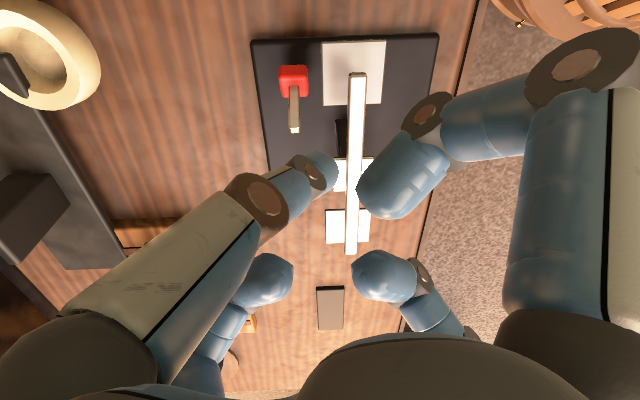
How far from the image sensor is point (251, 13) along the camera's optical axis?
36.7cm

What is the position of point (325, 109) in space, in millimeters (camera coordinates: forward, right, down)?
(425, 7, -117)

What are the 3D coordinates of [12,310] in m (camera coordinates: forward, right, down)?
(0.393, -0.367, 0.132)

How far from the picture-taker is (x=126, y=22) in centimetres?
36.9

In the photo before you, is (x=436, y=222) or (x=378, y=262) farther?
(x=436, y=222)

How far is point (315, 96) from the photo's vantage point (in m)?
0.41

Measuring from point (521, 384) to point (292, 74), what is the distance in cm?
36.1

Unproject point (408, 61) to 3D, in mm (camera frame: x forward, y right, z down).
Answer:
(390, 105, -164)

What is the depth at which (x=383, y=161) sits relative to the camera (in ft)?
0.36

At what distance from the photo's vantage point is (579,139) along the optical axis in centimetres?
6.2

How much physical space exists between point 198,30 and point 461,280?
195.0 cm

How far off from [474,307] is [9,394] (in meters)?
2.41

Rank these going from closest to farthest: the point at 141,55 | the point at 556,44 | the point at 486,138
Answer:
the point at 486,138, the point at 141,55, the point at 556,44

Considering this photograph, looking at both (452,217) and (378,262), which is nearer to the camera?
(378,262)

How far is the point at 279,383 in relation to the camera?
98.9 centimetres

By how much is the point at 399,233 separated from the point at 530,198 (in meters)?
0.55

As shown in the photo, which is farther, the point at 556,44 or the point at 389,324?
the point at 556,44

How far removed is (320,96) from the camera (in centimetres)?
41.4

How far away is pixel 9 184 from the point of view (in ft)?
1.40

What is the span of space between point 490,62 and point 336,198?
953 millimetres

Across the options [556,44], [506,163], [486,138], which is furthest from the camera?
[506,163]

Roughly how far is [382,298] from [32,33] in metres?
0.48

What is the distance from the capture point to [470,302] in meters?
2.08
